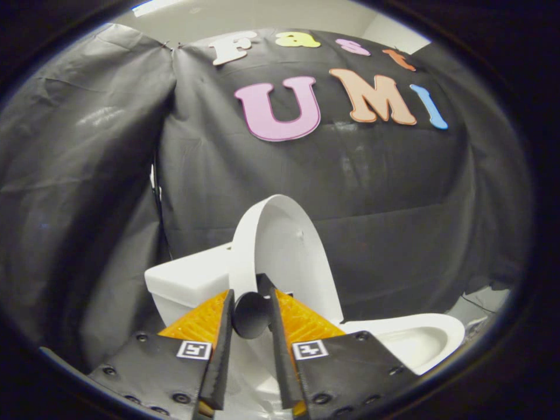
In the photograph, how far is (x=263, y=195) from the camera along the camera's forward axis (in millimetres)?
639

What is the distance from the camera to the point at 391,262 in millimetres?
625

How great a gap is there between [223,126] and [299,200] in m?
0.415

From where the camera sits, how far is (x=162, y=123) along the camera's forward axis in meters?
0.580

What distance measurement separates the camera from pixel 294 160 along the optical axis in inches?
24.57

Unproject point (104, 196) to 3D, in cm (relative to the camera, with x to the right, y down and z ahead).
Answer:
(-45.0, -4.7, 33.9)

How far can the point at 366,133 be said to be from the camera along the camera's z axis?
589 mm

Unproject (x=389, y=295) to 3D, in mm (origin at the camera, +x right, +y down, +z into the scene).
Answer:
(475, 395, 626)

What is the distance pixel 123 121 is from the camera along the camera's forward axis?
1.202 ft

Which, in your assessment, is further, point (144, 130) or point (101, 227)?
point (144, 130)

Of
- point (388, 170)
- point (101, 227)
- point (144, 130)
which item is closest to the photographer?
point (101, 227)

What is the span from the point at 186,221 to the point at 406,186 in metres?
0.822

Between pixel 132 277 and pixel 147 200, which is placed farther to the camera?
pixel 147 200

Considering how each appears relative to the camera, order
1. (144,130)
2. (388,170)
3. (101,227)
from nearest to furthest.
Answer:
(101,227) < (144,130) < (388,170)

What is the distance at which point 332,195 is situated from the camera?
627mm

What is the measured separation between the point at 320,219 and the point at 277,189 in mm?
184

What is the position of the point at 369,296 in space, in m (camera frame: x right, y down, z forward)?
(0.372, 0.387, 0.632)

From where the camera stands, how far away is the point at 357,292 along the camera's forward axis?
635 millimetres

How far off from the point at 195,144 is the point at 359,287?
876 mm

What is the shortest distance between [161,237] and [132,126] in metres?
0.443

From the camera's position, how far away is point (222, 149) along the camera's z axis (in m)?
0.630

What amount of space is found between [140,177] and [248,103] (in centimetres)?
49.1

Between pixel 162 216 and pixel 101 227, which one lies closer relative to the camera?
pixel 101 227
